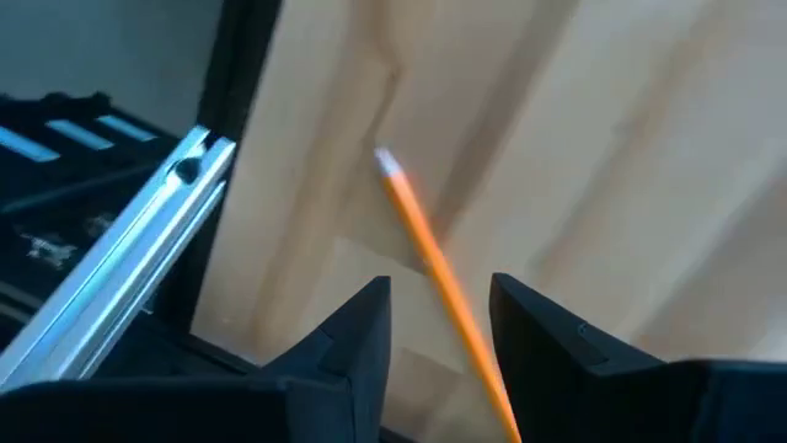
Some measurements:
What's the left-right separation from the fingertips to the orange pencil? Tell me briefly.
Maybe 0.011 meters to the left.
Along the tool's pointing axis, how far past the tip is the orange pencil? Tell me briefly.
Still 0.043 meters.
